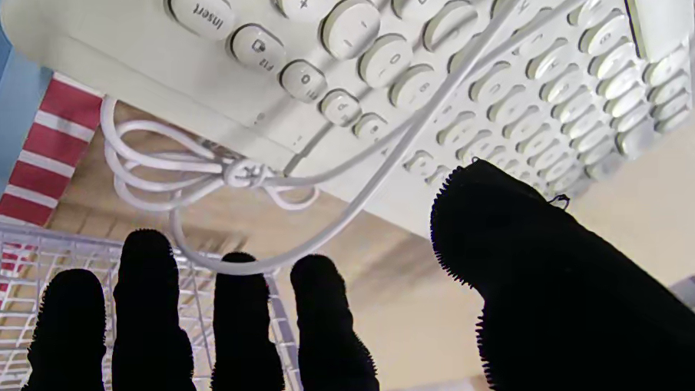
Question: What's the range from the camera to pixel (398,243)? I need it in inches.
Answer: About 12.1 in.

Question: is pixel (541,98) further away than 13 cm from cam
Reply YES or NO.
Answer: YES

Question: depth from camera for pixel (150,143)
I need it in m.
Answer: That's 0.135 m.

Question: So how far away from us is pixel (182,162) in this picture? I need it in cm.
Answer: About 14.2 cm.

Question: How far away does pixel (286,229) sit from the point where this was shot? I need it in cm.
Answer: Around 24.0 cm.

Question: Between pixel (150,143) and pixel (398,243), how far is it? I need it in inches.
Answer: approx 8.1 in

